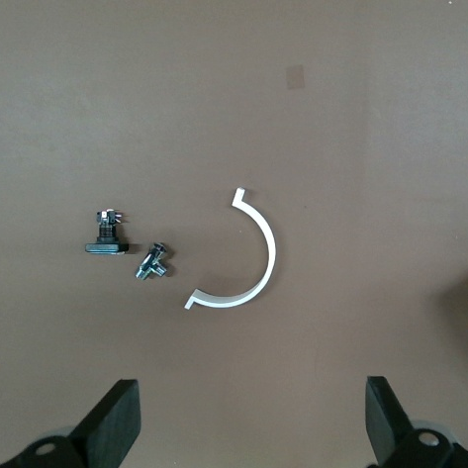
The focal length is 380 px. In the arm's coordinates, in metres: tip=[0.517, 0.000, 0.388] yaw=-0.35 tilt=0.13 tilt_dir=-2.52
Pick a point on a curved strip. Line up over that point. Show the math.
Curved strip: at (200, 297)
Spot straight below the gripper: (293, 230)
Gap right in the picture ~ -0.140 m
Gap up in the picture ~ -0.099 m
Picture right, in the arm's axes = (cos(yaw), sin(yaw)) = (cos(-0.35), sin(-0.35)) = (0.939, -0.343)
Picture up, in the arm's axes = (-sin(yaw), cos(yaw)) = (0.343, 0.939)
Move = gap right * picture right + gap up * picture up = -0.140 * (0.939, -0.343) + (-0.099) * (0.343, 0.939) = (-0.165, -0.045) m
New position = tip + move = (0.517, 0.000) + (-0.165, -0.045) = (0.352, -0.045) m
Distance to move = sqrt((-0.165)**2 + (-0.045)**2) = 0.171 m
Lined up already (within 0.02 m)? 0.171 >= 0.02, so no
